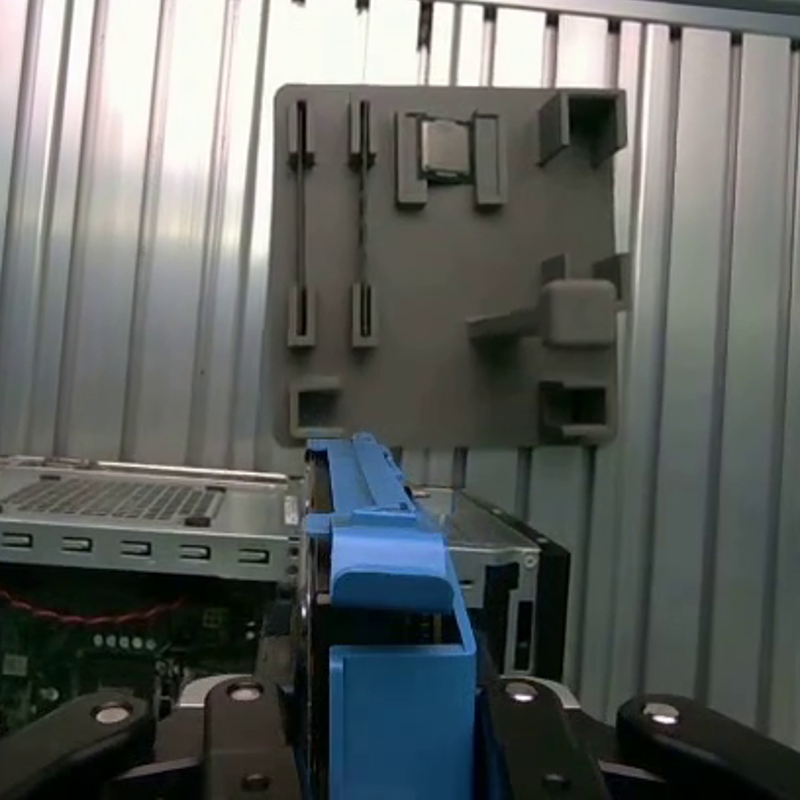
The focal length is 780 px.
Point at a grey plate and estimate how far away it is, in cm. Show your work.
Location: (450, 271)
Edge pixels: (446, 451), (451, 89)
Size in the image = √((451 − 446)² + (451 − 89)²) = 362 px
Actual size ≈ 21.7 cm
Depth = focal length × actual size / size in the image = 780 × 21.7 / 362 = 46.8 cm
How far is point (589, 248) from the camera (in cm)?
46.6
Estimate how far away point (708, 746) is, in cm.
10.1
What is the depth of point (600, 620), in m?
0.465
